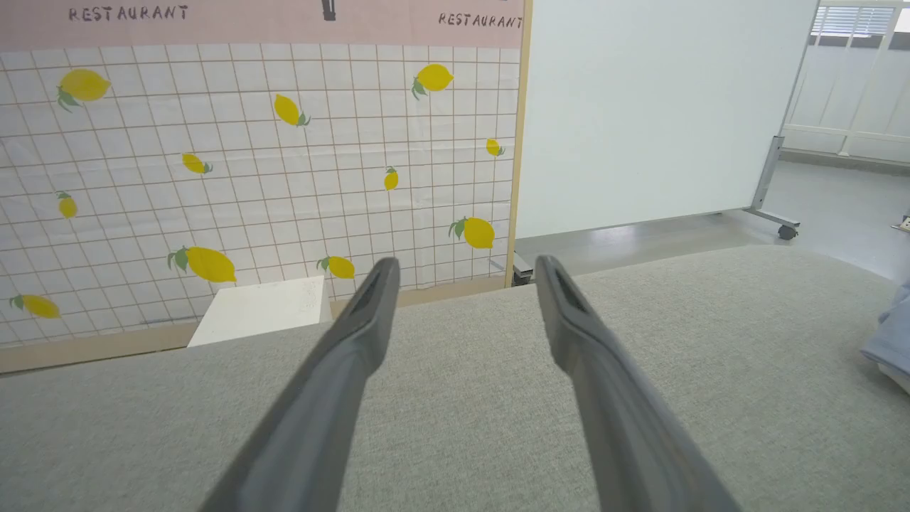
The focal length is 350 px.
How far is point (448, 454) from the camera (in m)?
0.193
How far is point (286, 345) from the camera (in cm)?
28.8
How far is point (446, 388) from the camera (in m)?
0.236
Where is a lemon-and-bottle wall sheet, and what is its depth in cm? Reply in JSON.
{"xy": [159, 164], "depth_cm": 61.4}
